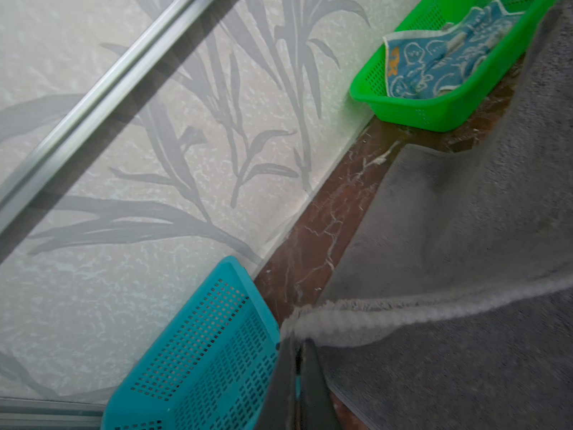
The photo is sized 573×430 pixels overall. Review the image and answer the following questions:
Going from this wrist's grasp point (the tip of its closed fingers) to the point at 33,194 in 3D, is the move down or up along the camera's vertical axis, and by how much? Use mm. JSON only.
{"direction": "up", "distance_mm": 75}

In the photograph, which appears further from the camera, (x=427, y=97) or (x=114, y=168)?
(x=427, y=97)

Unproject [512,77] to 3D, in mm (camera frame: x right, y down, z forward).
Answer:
(401, -227, 404)

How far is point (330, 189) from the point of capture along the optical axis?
0.551m

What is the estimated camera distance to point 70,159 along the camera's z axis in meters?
0.369

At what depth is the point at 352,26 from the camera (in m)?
0.544

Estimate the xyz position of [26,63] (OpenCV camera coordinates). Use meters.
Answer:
(-0.325, -0.178, 0.322)

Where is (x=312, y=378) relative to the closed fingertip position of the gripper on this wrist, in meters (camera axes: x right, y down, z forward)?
(0.003, -0.005, -0.023)

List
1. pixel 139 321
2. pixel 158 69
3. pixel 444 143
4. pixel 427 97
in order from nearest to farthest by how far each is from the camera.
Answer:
pixel 158 69 → pixel 444 143 → pixel 427 97 → pixel 139 321

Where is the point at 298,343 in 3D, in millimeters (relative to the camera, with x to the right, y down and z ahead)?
(5, 44, 88)

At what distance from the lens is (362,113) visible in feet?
2.027

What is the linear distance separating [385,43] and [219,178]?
0.446m

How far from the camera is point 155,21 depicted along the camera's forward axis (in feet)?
1.171

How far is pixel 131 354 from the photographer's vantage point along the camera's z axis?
50.0 centimetres

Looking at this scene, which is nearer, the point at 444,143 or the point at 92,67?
the point at 92,67

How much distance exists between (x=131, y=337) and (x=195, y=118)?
1.350ft

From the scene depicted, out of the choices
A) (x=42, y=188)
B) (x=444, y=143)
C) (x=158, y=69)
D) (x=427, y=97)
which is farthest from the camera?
(x=427, y=97)

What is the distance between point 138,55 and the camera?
349 millimetres

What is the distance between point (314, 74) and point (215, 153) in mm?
275

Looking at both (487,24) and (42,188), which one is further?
(487,24)

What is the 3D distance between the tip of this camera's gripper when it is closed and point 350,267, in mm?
325

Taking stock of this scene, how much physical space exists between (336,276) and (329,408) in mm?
364

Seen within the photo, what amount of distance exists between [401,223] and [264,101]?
0.342 m

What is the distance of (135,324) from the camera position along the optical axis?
0.488 m

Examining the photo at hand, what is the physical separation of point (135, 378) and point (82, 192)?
328 millimetres

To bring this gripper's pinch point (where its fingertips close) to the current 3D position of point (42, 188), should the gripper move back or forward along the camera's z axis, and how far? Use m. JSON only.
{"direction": "forward", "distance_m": 0.241}

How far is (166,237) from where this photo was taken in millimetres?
471
